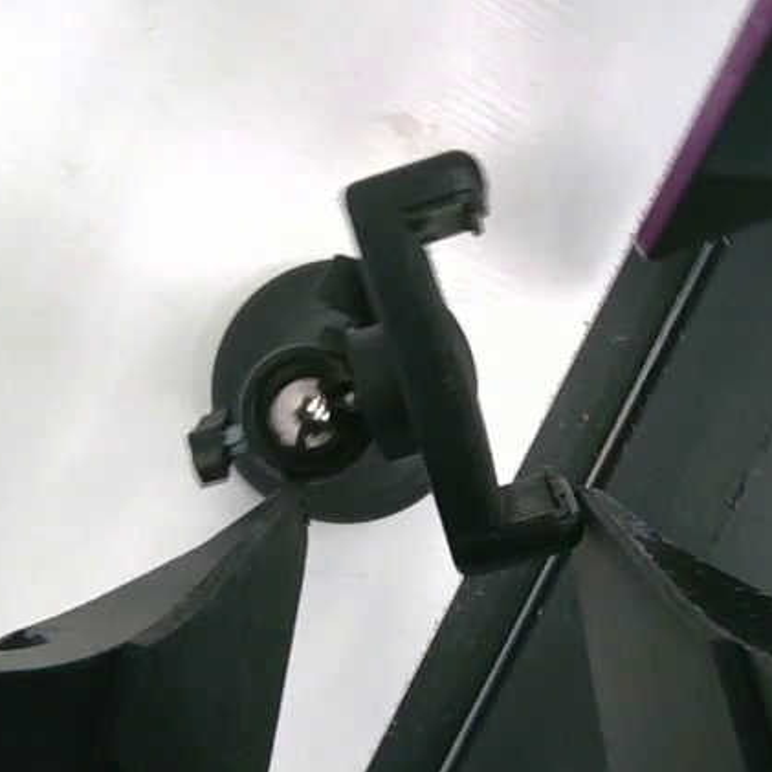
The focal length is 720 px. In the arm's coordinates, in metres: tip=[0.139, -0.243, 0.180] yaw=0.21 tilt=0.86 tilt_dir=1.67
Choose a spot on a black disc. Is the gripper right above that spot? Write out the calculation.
Black disc: at (285, 316)
Spot straight below the gripper: (437, 503)
Error right in the image ≈ -0.046 m
Error up in the image ≈ 0.055 m
Image right, in the arm's axes = (cos(yaw), sin(yaw)) = (cos(0.21), sin(0.21)) = (0.978, 0.208)
Image up, in the arm's axes = (-sin(yaw), cos(yaw)) = (-0.208, 0.978)
Move = error right · image right + error up · image up = -0.046 · (0.978, 0.208) + 0.055 · (-0.208, 0.978) = (-0.056, 0.044) m
New position = tip + move = (0.139, -0.243) + (-0.056, 0.044) = (0.083, -0.199) m
Distance to move = √((-0.056)² + 0.044²) = 0.071 m
Lined up (within 0.02 m)? 0.071 ≥ 0.02, so no
